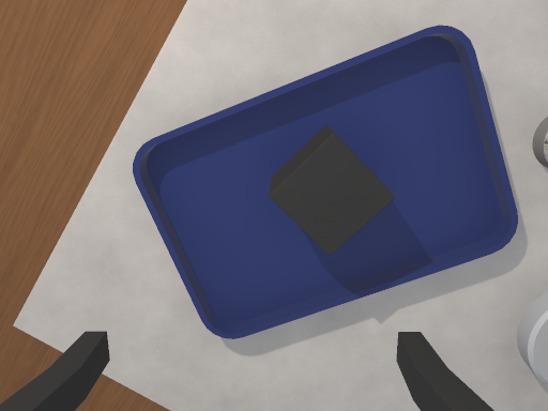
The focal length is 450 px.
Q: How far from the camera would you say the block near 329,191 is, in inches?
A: 11.2 in
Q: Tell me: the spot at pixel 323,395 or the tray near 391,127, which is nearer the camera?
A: the tray near 391,127
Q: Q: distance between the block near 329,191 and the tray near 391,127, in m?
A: 0.083 m
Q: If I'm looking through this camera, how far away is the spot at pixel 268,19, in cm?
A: 31.6 cm
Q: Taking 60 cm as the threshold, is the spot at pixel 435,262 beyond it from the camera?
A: no
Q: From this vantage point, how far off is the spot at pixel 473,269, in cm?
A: 36.1 cm
